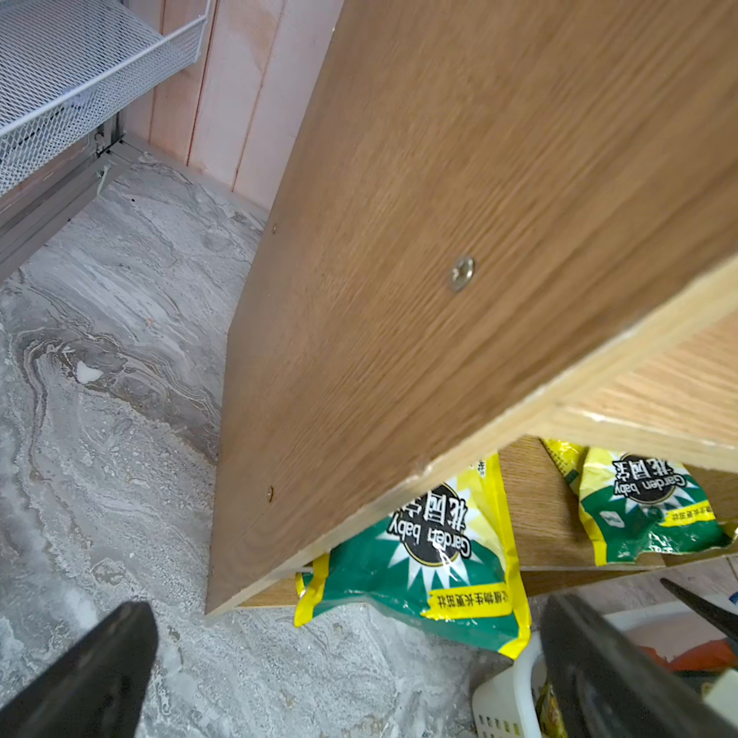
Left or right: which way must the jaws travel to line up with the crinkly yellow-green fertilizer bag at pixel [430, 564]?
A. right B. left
A
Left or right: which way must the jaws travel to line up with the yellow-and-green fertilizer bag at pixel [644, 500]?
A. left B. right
B
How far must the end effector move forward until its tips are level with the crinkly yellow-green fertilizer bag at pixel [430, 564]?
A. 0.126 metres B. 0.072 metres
B
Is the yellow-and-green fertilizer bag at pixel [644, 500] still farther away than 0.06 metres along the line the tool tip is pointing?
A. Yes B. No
A
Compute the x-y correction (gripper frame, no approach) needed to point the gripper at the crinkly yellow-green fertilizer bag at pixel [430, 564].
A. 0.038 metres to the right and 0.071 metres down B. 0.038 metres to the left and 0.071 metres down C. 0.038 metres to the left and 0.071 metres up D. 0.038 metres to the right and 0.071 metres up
A
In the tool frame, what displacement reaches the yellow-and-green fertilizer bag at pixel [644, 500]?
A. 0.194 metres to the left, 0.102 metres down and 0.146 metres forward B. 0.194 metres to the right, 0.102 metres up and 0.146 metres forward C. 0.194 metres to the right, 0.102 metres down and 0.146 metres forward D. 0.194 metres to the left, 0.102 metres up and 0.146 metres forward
C
